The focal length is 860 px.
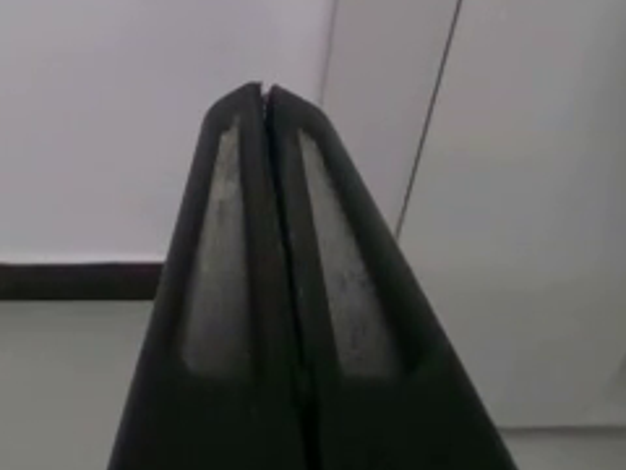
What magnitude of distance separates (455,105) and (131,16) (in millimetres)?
360

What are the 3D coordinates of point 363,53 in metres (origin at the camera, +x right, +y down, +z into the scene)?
(0.038, -0.142, 0.672)

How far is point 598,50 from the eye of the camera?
0.513 metres

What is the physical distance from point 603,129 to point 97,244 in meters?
0.600

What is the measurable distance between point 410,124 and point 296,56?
0.281 m

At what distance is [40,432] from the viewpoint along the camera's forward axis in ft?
3.043

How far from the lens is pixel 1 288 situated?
3.279ft

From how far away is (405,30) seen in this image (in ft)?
1.831

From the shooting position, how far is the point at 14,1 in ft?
2.375

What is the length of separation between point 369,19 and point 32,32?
317mm

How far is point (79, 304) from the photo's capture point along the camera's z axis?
103.1 cm

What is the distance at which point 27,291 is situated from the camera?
1.008m

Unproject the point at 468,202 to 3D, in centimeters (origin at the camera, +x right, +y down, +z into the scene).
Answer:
(10.1, -2.3, 59.7)

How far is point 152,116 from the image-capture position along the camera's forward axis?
84.5cm

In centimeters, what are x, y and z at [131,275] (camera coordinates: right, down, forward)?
(-21.7, 4.7, 101.0)

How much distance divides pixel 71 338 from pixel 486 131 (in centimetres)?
62.8

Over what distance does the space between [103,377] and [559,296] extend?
52.0 centimetres

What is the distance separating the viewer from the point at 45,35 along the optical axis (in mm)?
757
